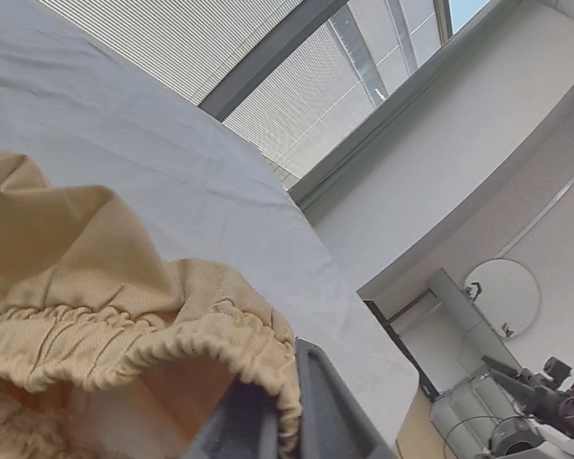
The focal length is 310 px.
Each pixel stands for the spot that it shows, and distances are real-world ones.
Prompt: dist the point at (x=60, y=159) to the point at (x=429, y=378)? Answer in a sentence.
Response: distance from the point at (x=60, y=159) to the point at (x=429, y=378) is roughly 2.94 meters

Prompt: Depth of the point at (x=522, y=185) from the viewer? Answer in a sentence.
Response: Relative to the camera, the point at (x=522, y=185) sits at a depth of 2.23 meters.

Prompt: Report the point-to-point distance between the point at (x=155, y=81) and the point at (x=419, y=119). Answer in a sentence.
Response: A straight line from the point at (x=155, y=81) to the point at (x=419, y=119) would be 1.79 meters long.

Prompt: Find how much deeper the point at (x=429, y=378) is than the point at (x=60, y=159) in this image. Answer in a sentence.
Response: In this image, the point at (x=429, y=378) is behind the point at (x=60, y=159) by roughly 2.02 meters.

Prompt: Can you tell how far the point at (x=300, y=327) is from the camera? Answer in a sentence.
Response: Relative to the camera, the point at (x=300, y=327) sits at a depth of 0.69 meters.

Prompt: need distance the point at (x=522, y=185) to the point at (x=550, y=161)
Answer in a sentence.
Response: Taking depth into account, the point at (x=522, y=185) and the point at (x=550, y=161) are 0.36 meters apart.

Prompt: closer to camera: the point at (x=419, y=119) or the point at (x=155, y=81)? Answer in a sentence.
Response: Between the point at (x=419, y=119) and the point at (x=155, y=81), the one closer to the camera is the point at (x=155, y=81).

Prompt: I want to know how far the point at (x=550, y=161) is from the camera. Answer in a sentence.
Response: The point at (x=550, y=161) is at a depth of 2.12 meters.

